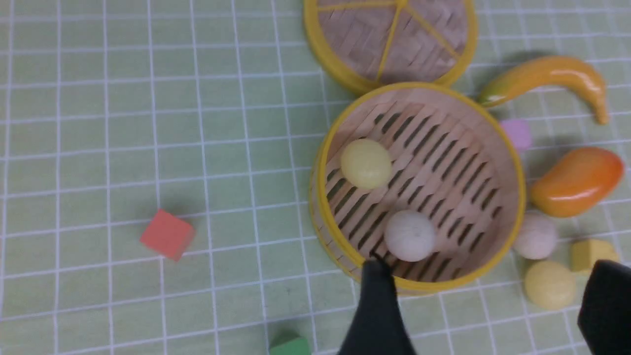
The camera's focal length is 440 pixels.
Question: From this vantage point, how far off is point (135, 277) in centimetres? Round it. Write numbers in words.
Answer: forty-four centimetres

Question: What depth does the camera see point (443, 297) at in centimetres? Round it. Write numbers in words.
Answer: forty-eight centimetres

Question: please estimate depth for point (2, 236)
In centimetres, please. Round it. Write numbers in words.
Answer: forty-three centimetres

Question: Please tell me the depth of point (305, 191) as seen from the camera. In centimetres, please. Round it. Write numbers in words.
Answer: forty-nine centimetres

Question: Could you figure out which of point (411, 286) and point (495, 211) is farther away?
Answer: point (495, 211)

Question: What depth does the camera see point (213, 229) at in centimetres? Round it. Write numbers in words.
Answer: forty-six centimetres

